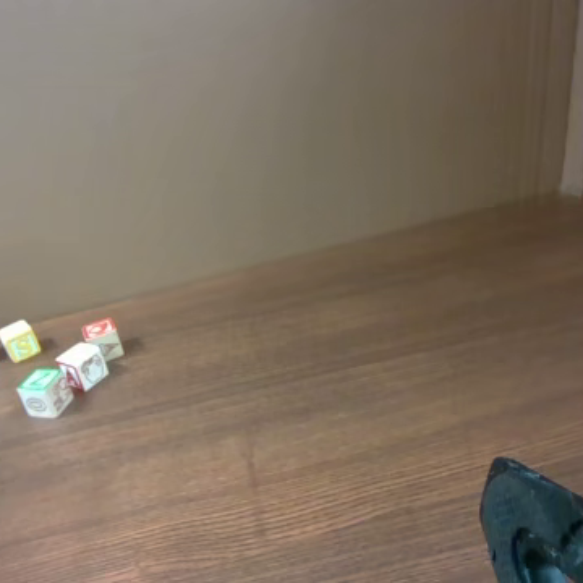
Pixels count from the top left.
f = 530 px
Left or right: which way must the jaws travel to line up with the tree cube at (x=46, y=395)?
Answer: left
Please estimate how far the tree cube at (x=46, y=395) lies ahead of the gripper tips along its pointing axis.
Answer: 0.282 meters
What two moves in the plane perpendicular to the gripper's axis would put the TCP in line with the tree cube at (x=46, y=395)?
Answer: left 0.153 meters; down 0.186 meters
